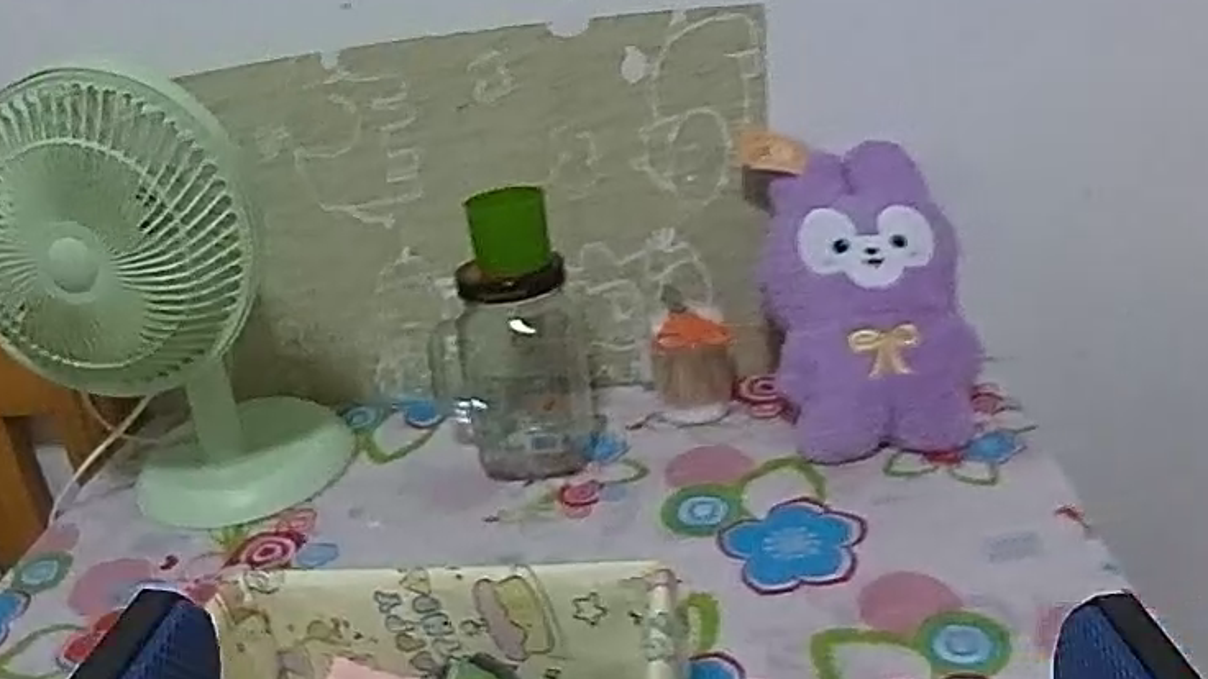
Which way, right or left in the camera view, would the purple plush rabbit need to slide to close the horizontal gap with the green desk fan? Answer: Left.
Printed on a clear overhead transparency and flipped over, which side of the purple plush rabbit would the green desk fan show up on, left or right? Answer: Right.
